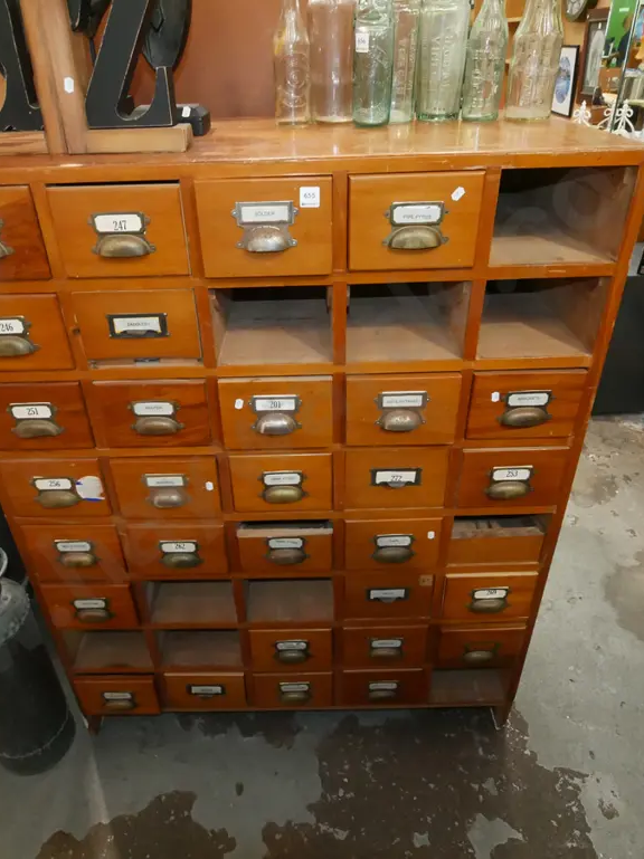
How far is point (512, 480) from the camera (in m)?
1.023
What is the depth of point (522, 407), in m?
0.896
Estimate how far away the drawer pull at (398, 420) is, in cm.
96.5
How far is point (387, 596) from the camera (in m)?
1.131
